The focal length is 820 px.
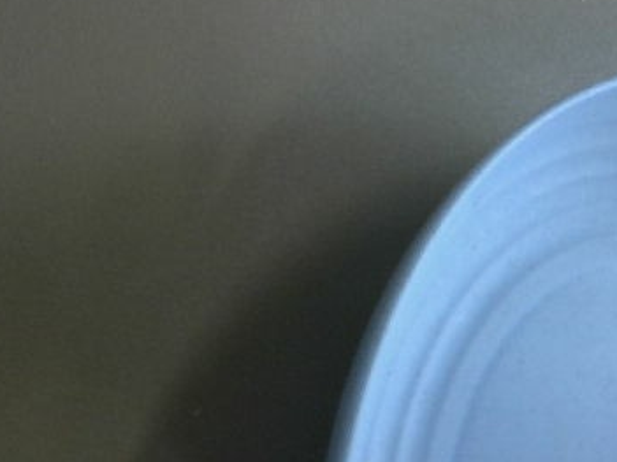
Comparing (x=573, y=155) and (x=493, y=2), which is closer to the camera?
(x=573, y=155)

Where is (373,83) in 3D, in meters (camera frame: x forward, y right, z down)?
(0.206, 0.016, -0.037)

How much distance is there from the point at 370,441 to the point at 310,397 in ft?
0.065

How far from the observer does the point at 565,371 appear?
211mm

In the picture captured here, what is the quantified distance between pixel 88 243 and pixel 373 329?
6.5 centimetres

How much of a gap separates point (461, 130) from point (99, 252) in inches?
3.95

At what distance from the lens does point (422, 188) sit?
210mm

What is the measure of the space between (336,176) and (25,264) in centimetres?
7.6

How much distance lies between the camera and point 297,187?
195 millimetres

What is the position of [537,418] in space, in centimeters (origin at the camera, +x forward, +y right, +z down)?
(20.7, 5.5, 4.5)

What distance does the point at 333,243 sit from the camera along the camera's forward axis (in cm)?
19.8

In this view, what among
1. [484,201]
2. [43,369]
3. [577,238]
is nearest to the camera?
[43,369]

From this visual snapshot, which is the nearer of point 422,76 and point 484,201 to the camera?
point 484,201

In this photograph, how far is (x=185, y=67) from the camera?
18.5cm

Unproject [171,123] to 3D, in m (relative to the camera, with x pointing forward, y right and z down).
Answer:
(0.183, -0.031, -0.024)

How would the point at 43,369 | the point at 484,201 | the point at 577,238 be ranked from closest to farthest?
the point at 43,369, the point at 484,201, the point at 577,238

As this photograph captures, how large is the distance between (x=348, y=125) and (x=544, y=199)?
0.050 m

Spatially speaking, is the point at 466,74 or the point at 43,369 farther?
the point at 466,74

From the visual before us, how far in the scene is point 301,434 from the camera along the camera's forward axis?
191 mm

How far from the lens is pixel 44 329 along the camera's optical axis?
0.168 m

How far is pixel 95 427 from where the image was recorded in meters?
0.171

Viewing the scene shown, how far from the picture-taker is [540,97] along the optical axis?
0.230 metres
